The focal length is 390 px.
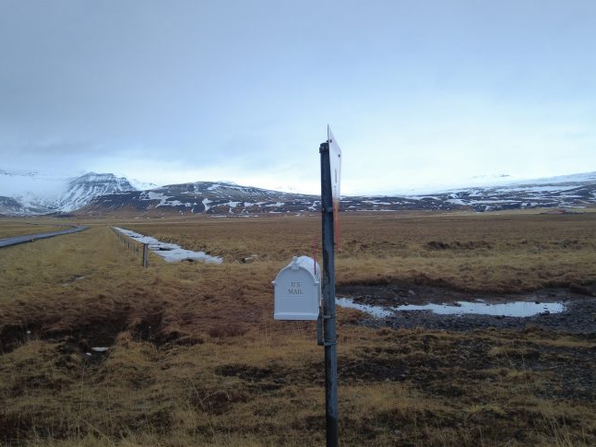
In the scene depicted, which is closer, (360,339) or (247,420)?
(247,420)

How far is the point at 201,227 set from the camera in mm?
70182

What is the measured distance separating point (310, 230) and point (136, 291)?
41.1 metres

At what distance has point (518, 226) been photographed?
50.1m

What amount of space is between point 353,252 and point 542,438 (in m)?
21.9

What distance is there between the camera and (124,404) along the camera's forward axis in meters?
5.26

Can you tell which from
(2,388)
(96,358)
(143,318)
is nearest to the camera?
(2,388)

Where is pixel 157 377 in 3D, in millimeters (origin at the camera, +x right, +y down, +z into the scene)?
(-2302, 2527, 6263)

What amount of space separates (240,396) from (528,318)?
8.69 metres

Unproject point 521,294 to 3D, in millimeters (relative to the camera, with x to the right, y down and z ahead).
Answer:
(7727, 2481, 13591)

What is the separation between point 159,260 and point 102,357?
1542 centimetres

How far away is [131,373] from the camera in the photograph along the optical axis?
648 cm

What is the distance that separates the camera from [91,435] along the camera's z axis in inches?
163

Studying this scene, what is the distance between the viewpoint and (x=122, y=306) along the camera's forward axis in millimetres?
11006

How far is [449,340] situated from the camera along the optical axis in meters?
8.19

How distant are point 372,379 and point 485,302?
8.02 m

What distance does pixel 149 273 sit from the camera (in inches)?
655

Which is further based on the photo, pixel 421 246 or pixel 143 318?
pixel 421 246

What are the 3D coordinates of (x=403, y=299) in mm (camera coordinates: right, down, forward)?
(3515, 2546, 13029)

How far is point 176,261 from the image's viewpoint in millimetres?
22495

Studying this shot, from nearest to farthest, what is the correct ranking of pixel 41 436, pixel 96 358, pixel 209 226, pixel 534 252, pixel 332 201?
pixel 332 201, pixel 41 436, pixel 96 358, pixel 534 252, pixel 209 226

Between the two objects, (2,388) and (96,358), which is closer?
(2,388)

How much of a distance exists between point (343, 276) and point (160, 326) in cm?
877
